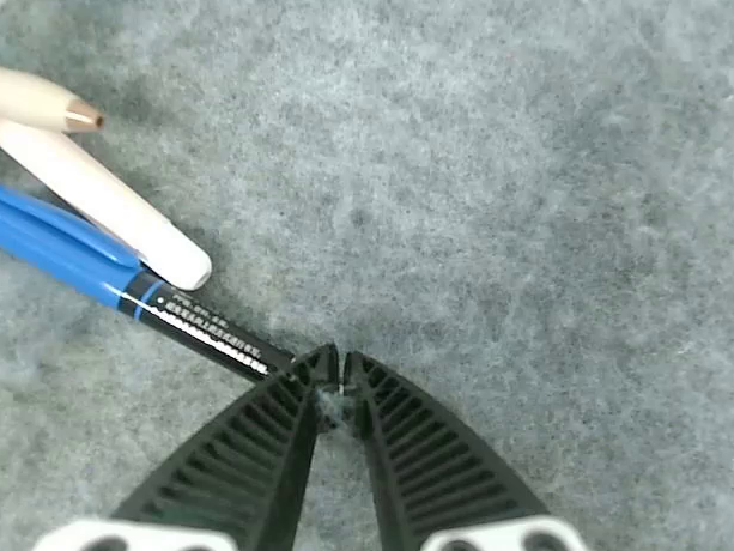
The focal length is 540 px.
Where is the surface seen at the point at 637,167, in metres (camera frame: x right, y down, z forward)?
(0.076, -0.031, 0.151)

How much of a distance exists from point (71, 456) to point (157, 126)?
0.283 feet

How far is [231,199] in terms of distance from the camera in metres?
0.144

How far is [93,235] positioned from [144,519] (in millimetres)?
77

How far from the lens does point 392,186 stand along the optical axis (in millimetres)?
147

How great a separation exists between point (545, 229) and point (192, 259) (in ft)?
0.307

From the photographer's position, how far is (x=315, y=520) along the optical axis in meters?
0.136

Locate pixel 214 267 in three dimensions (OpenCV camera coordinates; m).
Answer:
(-0.040, -0.002, 0.142)

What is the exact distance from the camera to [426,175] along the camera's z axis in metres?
0.147

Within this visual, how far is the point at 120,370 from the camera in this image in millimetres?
138

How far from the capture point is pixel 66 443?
13.5 centimetres

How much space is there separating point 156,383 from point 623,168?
0.138 m

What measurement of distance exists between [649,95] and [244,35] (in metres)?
0.115

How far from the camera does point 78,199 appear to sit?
0.443 ft

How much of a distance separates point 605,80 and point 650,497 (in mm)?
115

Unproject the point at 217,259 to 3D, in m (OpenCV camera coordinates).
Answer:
(-0.039, -0.004, 0.142)

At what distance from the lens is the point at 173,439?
0.137m

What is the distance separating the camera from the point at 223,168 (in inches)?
5.70
